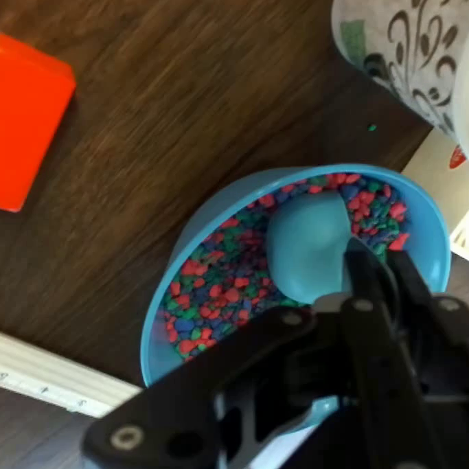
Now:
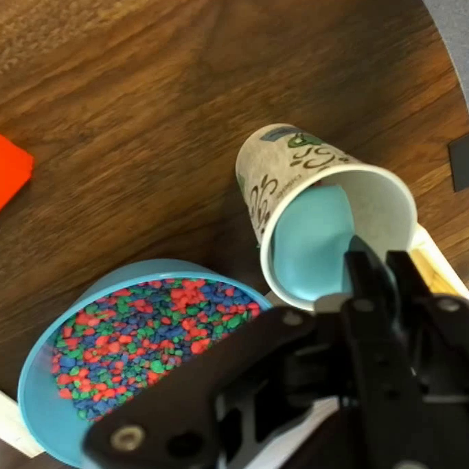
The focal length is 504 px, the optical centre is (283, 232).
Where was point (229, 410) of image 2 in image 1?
on the gripper
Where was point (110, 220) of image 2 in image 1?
[187, 134]
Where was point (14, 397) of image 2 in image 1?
[137, 382]
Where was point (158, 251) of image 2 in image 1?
[254, 163]
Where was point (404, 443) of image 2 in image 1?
on the gripper
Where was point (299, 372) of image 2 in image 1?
on the gripper
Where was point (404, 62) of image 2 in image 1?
out of view
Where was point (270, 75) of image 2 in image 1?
out of view
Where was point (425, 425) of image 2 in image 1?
on the gripper
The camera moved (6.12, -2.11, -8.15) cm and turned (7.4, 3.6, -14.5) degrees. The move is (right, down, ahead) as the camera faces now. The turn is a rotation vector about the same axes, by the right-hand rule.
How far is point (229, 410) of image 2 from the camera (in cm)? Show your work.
In image 1: it moves with the camera, so can't triangulate
Estimated depth ≈ 9.6 cm
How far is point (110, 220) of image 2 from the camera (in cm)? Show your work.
In image 1: (187, 134)
Lens distortion: small
With the camera's turn undone = (187, 134) rotated by (-7.4, -3.6, 14.5) degrees = (176, 174)
Disparity in x = 176 - 110 = 66 px
Pixels from centre = 176 - 283 = -107 px
Depth = (focal length × move right - pixels from centre × move ahead) / disparity = (504 × 6.12 - (-107) × (-8.15)) / 66 = (3084.48 - 872.05) / 66 = 2212.43 / 66 = 33.5 cm
